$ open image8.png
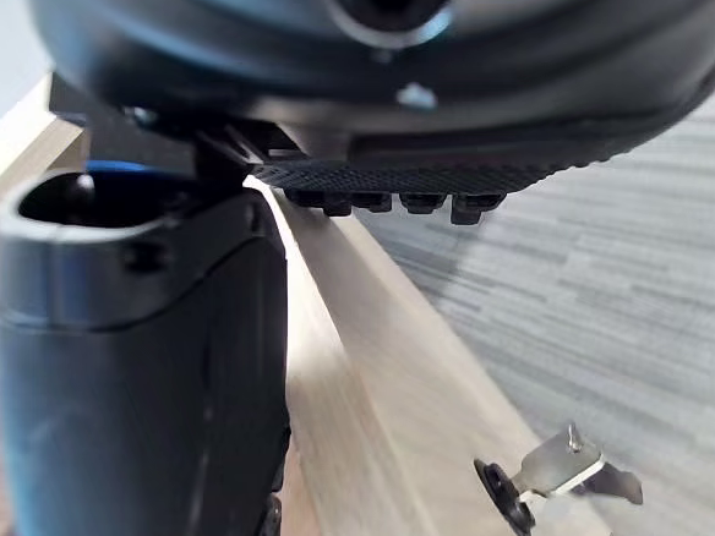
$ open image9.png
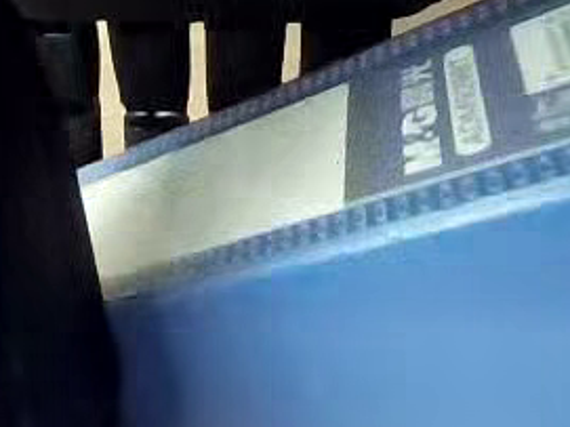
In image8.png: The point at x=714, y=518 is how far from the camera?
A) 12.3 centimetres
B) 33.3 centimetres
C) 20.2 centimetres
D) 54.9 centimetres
D)
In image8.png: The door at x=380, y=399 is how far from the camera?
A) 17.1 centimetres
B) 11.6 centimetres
B)
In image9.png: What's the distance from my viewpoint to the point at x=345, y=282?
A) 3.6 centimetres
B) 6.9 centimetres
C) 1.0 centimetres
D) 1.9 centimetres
B)
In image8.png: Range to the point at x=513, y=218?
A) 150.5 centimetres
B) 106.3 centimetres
B)
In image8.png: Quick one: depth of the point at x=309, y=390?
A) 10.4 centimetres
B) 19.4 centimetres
A)
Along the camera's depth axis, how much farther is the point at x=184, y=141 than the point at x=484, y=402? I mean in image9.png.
2.5 centimetres.
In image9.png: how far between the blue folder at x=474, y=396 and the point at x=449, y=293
1.3 centimetres.
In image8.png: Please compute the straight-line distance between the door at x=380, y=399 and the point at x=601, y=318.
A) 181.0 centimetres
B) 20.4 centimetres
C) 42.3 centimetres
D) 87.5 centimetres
D)
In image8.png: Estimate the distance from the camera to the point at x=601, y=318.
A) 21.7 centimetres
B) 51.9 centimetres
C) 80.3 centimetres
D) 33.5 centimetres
C)
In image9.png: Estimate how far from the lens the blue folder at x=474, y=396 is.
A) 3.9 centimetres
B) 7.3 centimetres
B)
